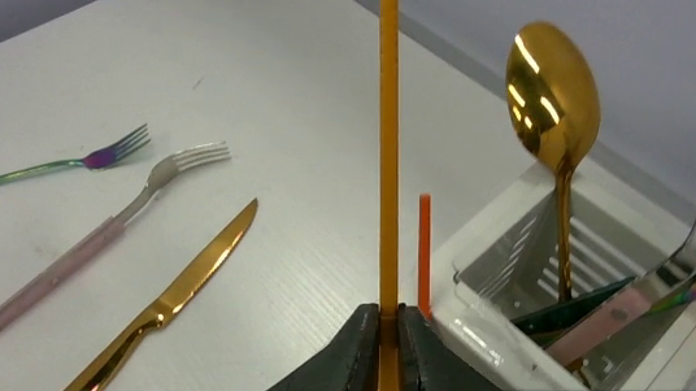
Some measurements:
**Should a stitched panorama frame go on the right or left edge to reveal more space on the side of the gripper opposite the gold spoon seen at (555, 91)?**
Left.

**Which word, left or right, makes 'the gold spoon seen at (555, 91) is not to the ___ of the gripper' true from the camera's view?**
Left.

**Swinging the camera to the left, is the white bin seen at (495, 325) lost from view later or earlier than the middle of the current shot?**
Earlier.

